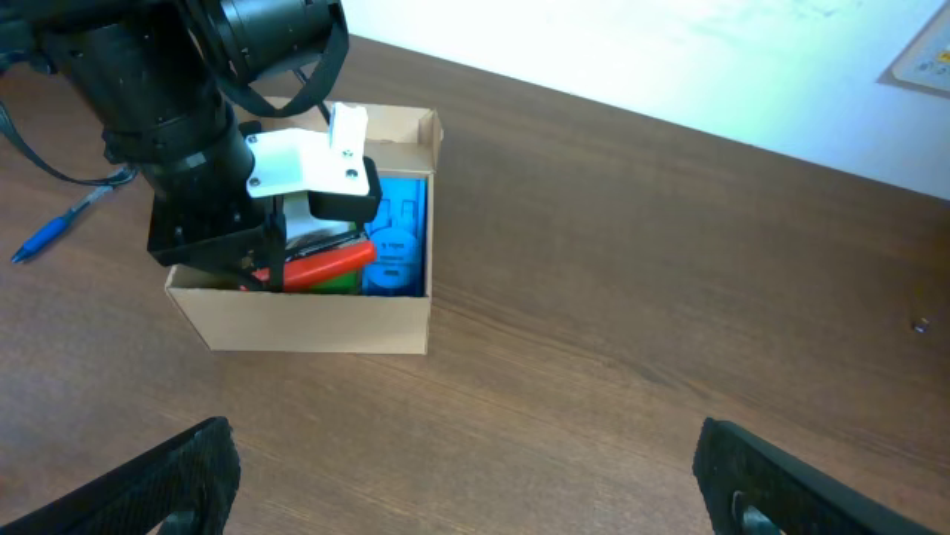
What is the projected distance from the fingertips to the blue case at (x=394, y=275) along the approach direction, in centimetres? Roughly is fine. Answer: Looks like 31 cm.
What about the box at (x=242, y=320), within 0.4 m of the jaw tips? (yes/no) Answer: yes
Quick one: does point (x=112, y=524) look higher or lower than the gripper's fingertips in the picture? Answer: Point (x=112, y=524) is lower in the picture.
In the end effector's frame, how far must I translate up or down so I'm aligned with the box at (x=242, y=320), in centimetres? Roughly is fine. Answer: For the arm to point straight at the box at (x=242, y=320), its up/down shift in the tool frame is 12 cm down.
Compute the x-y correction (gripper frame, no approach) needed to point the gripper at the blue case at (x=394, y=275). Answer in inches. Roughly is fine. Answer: Move 3 in to the left and 4 in down.
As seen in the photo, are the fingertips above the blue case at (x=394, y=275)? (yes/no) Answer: No.
